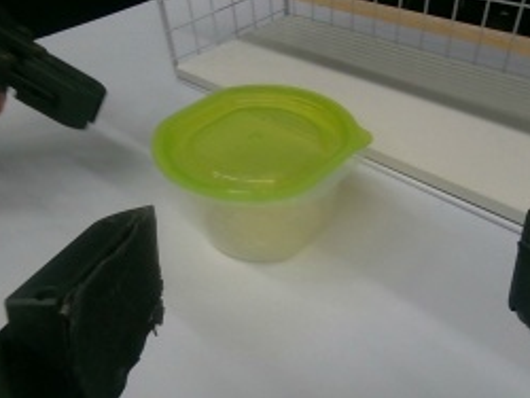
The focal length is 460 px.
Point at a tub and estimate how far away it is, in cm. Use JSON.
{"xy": [257, 168], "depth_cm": 22.8}
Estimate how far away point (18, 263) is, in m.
0.27
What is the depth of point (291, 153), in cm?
23.8
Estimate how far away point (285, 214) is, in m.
0.24
